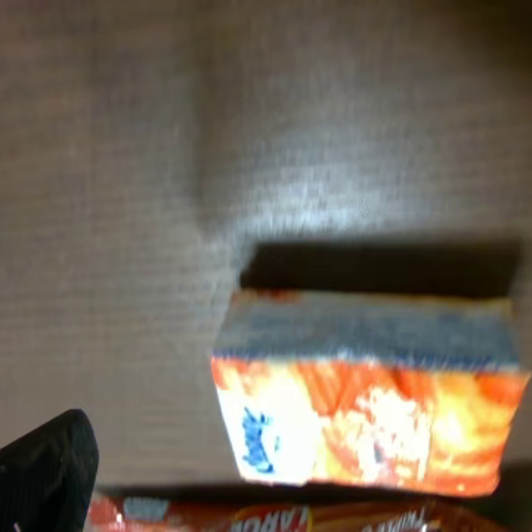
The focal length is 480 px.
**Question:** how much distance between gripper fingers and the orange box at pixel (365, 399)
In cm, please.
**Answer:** About 1.8 centimetres.

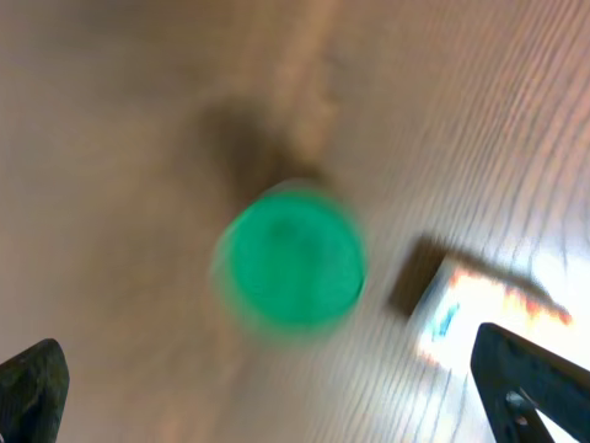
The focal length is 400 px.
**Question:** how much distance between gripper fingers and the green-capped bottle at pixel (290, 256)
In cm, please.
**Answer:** About 7.9 centimetres.

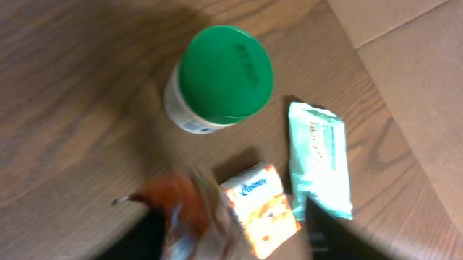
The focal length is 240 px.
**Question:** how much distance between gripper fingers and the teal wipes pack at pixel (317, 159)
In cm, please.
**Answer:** About 20.7 centimetres.

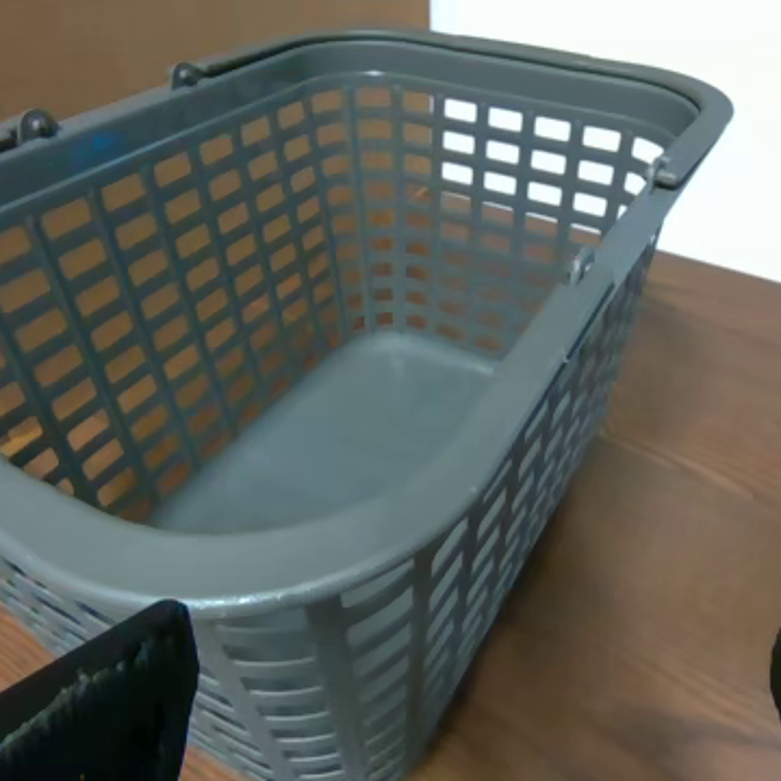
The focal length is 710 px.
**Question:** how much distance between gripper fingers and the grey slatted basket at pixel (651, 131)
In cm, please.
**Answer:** About 39.9 centimetres.

